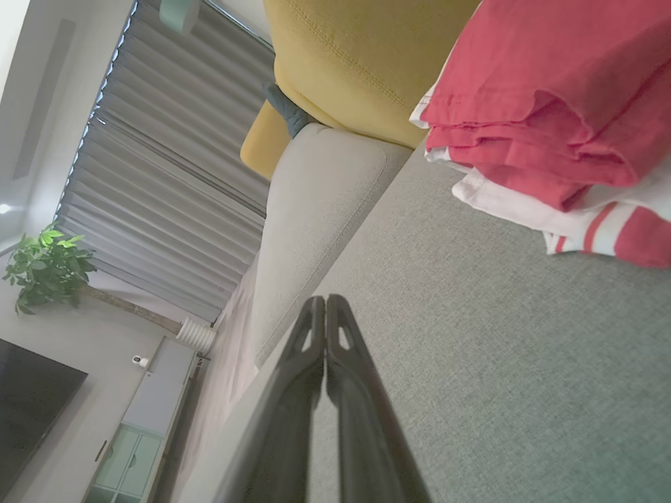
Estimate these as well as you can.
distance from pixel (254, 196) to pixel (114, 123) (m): 1.53
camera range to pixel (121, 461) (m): 2.00
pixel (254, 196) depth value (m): 3.86
